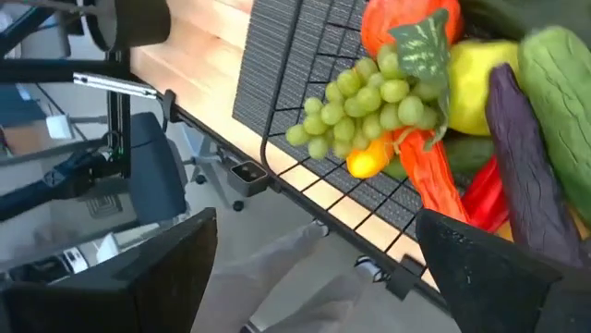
TCP to the eggplant seen at (545,231) along tool axis: 57 millimetres
fingertip offset to the yellow pepper seen at (476,55): right: 118 millimetres, up: 56 millimetres, forward: 126 millimetres
the eggplant seen at (545,231) offset left or right of the gripper: right: 140 millimetres
the carrot seen at (426,165) lateral offset from jaws: right: 92 millimetres
remaining fingertip advance to the carrot seen at (426,165): 122 millimetres
wrist cam up-down from the tool axis to the eggplant seen at (545,231): down: 42 millimetres
